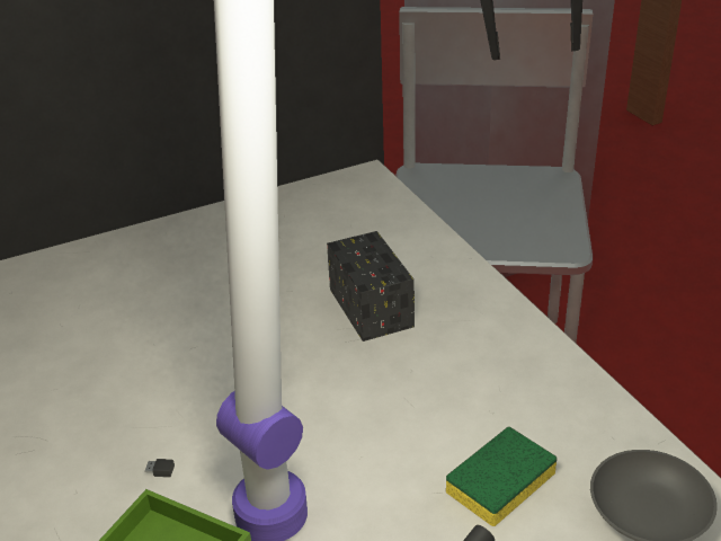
Between the sponge @ (500, 476) and the box @ (371, 285), the one that comes first in depth is the sponge.
The distance separating the plug @ (160, 467) and pixel (705, 391) is roughly 1.67 m.
The picture puts the bowl @ (652, 496) at a depth of 0.94 m.
Comparing the plug @ (160, 467) with pixel (685, 378), the nearer to the camera is the plug @ (160, 467).
